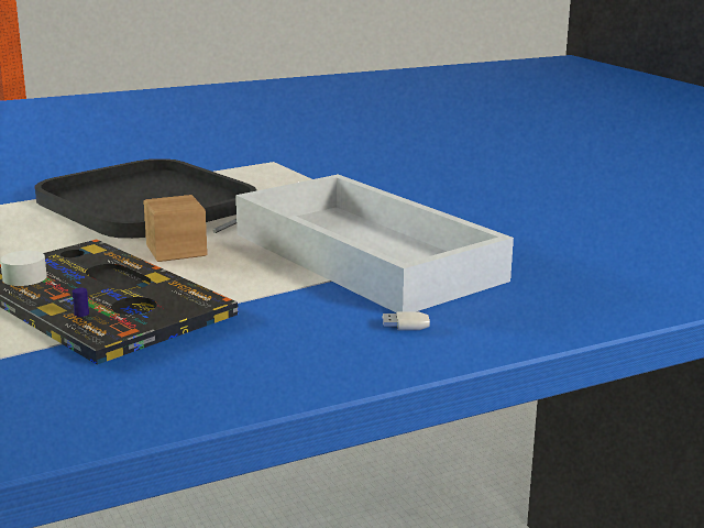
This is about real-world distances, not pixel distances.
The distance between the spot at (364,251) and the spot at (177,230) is 153 millimeters.
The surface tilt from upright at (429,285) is 0°.
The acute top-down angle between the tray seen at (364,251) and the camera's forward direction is 38°.
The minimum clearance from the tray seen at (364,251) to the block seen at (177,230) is 35 millimeters.
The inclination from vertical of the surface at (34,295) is 90°.
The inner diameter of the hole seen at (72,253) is 17 millimeters.
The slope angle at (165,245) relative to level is 90°.
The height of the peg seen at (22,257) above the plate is 15 millimeters.
